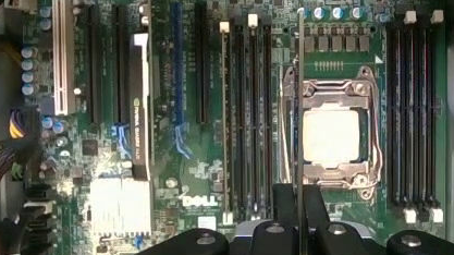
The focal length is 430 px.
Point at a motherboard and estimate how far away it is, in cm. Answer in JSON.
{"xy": [169, 56], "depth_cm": 29.5}
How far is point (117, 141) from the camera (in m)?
0.326
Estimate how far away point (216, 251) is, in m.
0.096
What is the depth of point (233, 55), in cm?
31.8
